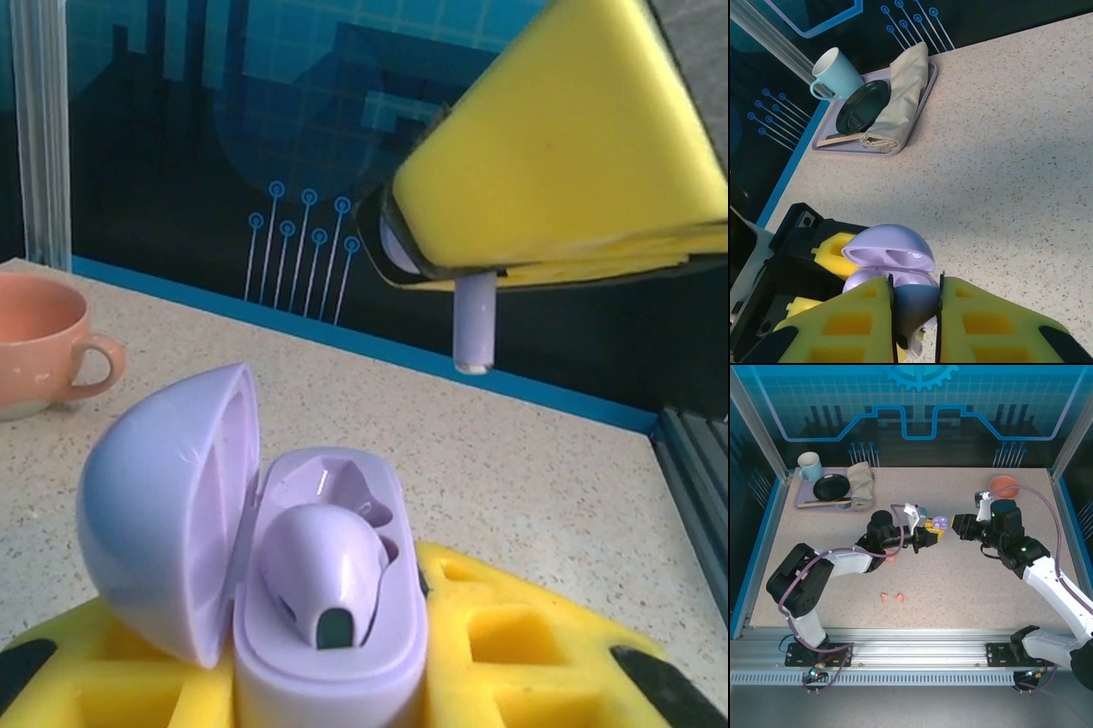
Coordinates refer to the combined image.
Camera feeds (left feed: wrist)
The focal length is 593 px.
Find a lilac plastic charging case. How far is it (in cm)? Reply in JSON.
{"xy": [329, 689], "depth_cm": 5.2}
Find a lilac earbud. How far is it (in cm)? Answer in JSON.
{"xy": [473, 326], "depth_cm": 9.0}
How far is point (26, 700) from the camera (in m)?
0.054
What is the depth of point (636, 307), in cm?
58.6
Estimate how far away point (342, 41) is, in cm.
55.4
